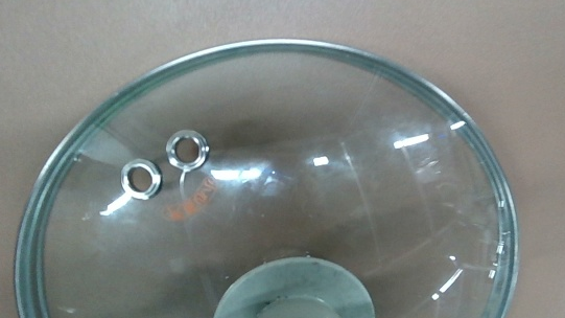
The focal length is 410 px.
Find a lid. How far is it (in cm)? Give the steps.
Location: (246, 156)
Opposite edges: (20, 233), (517, 240)
Apparent span = √((517 − 20)² + (240 − 233)²) = 497 px
Physical span ≈ 22.6 cm
Depth = focal length × physical span / apparent span = 410 × 22.6 / 497 = 18.6 cm
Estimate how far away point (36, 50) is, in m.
0.156
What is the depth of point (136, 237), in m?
0.175
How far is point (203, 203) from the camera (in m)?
0.175
